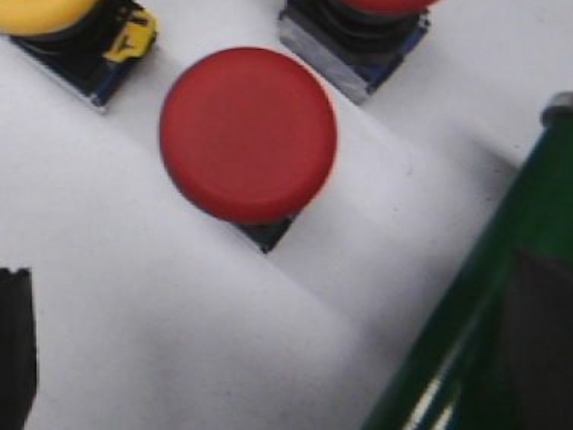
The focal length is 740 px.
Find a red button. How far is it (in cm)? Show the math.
Position in the image: (248, 137)
Edges: (160, 135), (336, 135)
Span in pixels = 336 - 160 = 176 px
Actual span ~ 3.8 cm
Distance = focal length * actual span / span in pixels = 740 * 3.8 / 176 = 16.0 cm
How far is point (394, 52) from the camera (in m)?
0.21
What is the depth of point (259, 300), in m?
0.22
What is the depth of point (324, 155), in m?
0.16
